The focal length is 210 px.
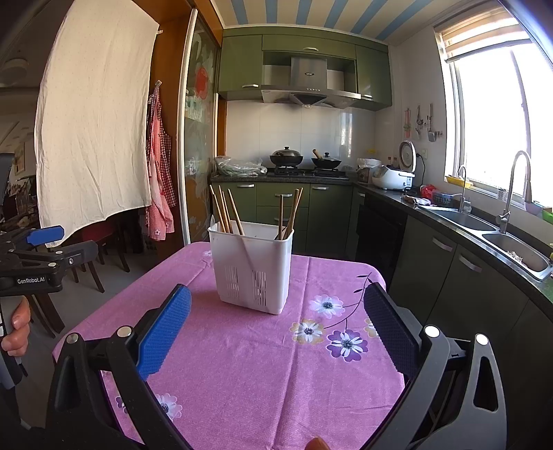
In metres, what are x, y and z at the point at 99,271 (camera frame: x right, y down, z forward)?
(-1.788, 0.445, 1.591)

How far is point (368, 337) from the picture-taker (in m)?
0.31

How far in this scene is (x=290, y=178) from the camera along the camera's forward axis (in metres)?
1.80

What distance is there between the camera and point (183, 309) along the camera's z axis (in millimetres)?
101

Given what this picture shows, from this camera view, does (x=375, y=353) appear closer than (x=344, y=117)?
Yes

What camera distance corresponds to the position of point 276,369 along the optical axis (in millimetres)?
264

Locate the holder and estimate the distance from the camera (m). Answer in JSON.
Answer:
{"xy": [252, 267], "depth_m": 0.353}

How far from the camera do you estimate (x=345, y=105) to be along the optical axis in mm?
1903

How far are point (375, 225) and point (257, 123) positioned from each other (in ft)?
5.35

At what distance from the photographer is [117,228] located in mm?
1612

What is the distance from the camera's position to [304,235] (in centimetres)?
198.8

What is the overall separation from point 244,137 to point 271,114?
389 mm

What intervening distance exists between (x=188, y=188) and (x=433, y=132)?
1.97m

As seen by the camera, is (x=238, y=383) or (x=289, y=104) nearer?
(x=238, y=383)

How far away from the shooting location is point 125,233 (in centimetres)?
202.7

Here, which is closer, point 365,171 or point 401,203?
point 401,203

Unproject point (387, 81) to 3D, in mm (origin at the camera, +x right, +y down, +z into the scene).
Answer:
(1166, -1514, 1587)

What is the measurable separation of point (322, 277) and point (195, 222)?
50.46 inches
